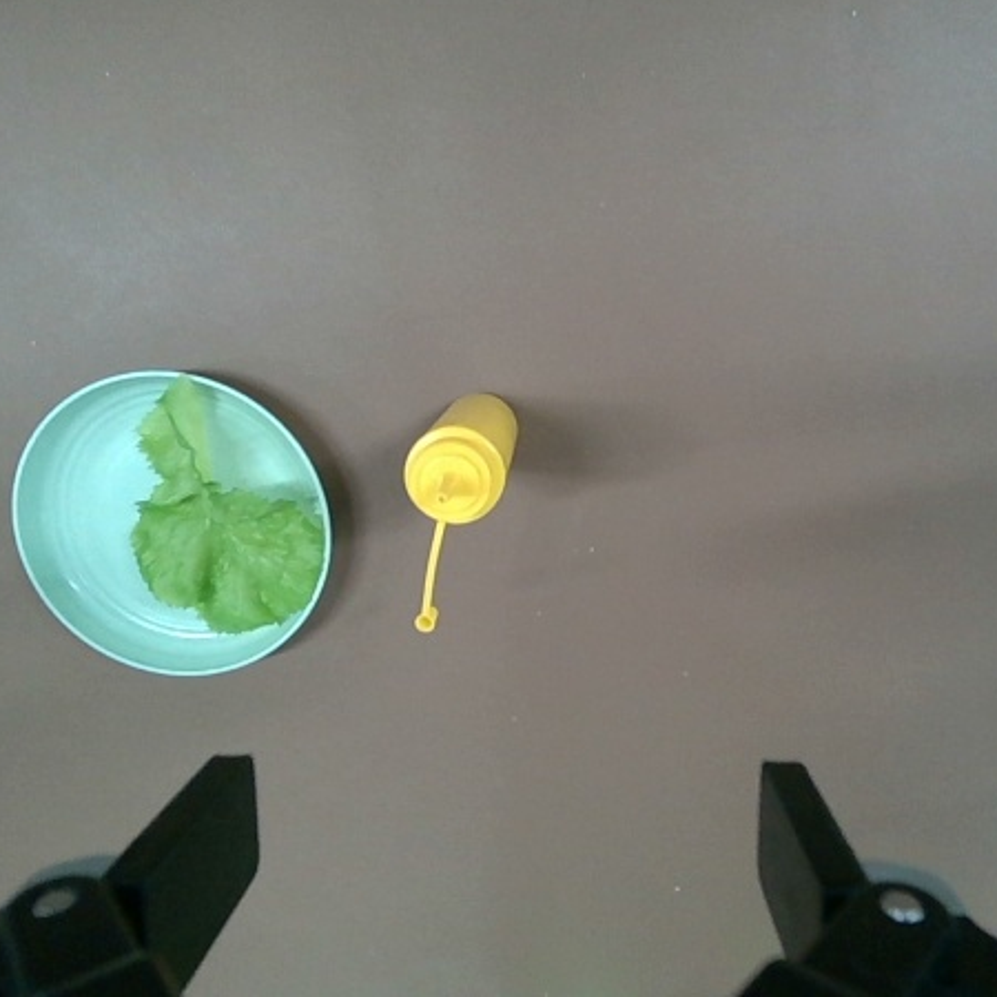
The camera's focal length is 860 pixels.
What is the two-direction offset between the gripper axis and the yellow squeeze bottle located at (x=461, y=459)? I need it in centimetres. Left 3.8 centimetres, up 3.6 centimetres.
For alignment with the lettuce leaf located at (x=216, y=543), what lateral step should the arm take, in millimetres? Left 213 millimetres.
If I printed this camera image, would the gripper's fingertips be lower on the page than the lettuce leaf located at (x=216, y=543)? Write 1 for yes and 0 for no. 1.
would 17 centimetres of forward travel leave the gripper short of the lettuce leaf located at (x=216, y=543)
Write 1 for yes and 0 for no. 1
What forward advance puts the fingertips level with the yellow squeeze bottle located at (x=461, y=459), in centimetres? Roughly 24.1 centimetres.
